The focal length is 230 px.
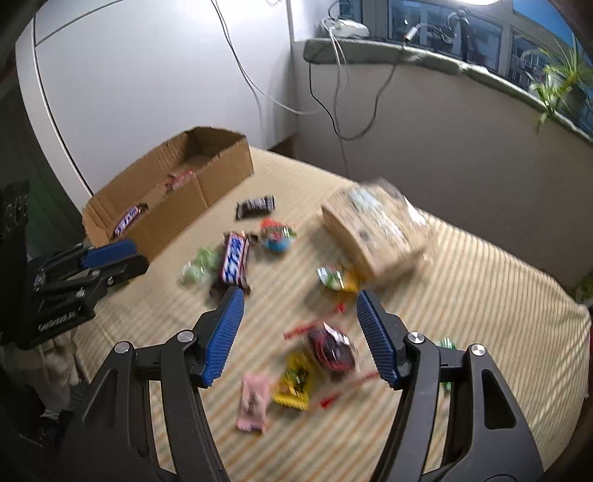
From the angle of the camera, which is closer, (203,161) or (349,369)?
(349,369)

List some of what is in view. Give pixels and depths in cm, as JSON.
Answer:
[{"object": "dark round red-trimmed packet", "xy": [332, 350], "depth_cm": 14.4}, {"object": "pink packet", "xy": [254, 402], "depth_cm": 14.1}, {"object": "yellow packet", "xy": [297, 382], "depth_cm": 15.0}, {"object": "box", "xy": [178, 208], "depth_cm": 24.7}]

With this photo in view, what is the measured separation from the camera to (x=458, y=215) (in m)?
0.54

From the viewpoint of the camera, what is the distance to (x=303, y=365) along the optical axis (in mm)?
163

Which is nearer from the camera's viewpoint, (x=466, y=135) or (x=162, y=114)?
(x=162, y=114)

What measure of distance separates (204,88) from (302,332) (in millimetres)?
494

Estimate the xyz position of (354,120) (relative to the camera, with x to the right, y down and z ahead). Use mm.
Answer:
(157, -317, 565)

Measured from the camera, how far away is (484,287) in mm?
185

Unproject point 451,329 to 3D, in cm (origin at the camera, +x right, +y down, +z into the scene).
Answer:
(14.5, 8.9, 16.6)

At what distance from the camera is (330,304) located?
0.660ft

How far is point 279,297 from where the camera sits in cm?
20.9

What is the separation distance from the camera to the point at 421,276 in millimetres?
209

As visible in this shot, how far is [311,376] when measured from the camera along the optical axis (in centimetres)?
15.6

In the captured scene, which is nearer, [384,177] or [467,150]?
[467,150]

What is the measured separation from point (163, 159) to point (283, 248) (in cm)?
29.6

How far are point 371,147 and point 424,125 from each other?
0.17 meters

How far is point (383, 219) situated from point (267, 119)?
0.51 m

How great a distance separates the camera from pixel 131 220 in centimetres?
26.2
